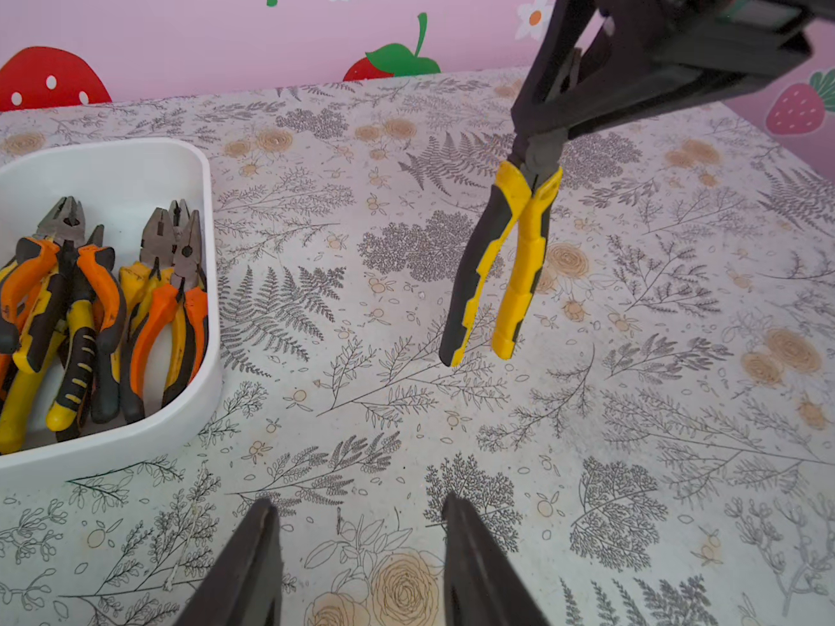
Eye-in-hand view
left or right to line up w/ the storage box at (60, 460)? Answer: left
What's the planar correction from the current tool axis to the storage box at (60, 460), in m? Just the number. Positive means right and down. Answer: -0.157, 0.089
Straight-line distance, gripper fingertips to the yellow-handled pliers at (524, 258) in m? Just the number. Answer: 0.153
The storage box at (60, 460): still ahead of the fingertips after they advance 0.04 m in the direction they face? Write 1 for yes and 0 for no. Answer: 1
